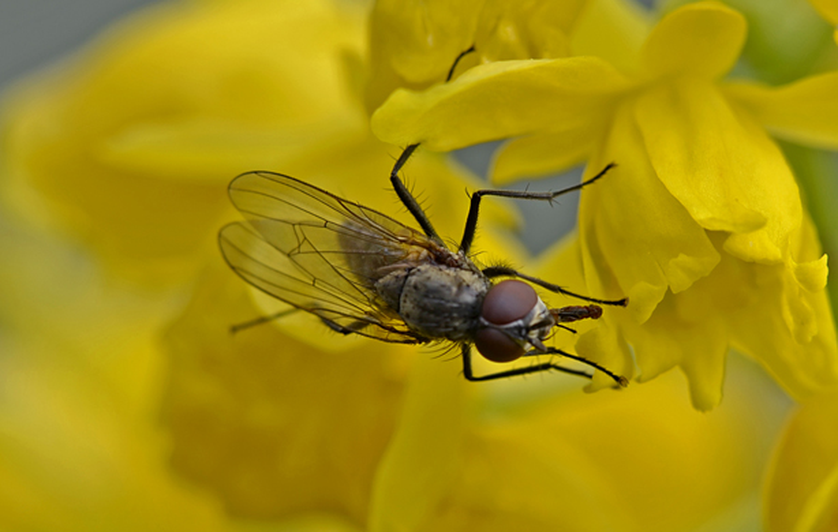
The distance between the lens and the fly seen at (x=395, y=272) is 0.04 meters.
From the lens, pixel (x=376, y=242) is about 0.04 meters away.
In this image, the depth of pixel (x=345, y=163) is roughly 0.05 meters.
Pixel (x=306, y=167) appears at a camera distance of 0.05 meters.
